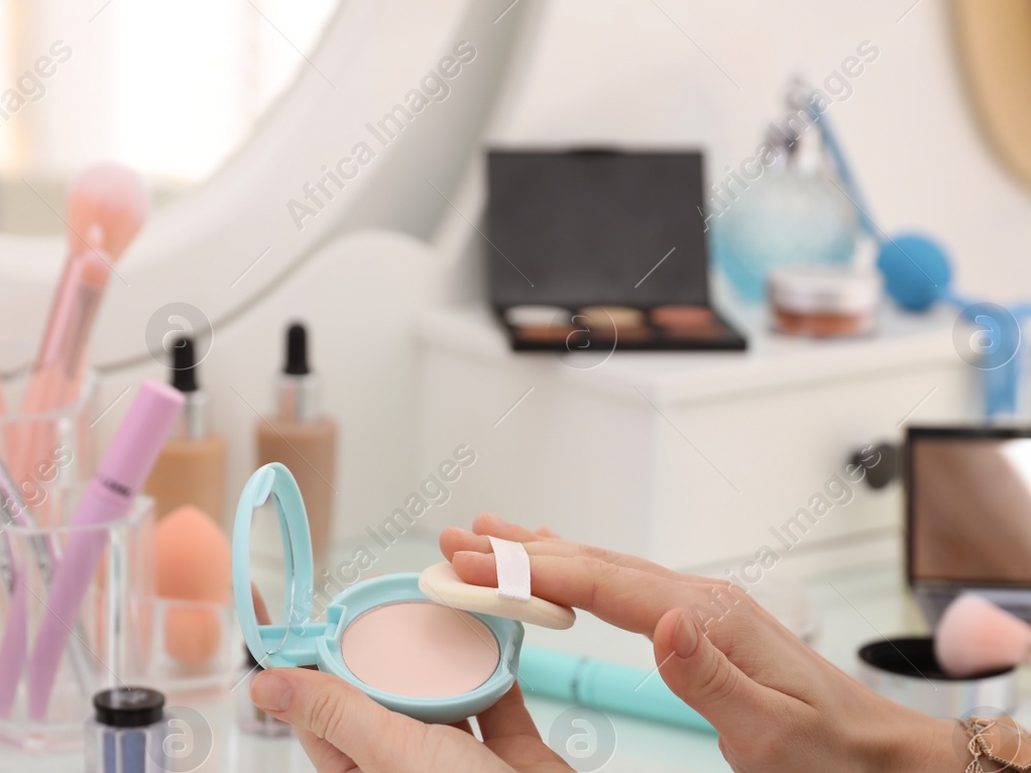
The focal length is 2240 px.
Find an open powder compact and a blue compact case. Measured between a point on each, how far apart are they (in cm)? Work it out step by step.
Open powder compact: at (386, 619), depth ≈ 72.6 cm
Blue compact case: at (348, 609), depth ≈ 72.9 cm
Gap across the image ≈ 1.3 cm
Depth gap = 72.9 − 72.6 = 0.3 cm
Straight-line distance = √(gap across the image² + depth gap²) = √(1.3² + 0.3²) = 1.3 cm
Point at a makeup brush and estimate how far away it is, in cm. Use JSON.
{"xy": [79, 298], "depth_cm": 82.8}
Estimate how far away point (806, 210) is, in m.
1.05
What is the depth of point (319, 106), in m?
0.98
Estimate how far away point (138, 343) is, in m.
0.94
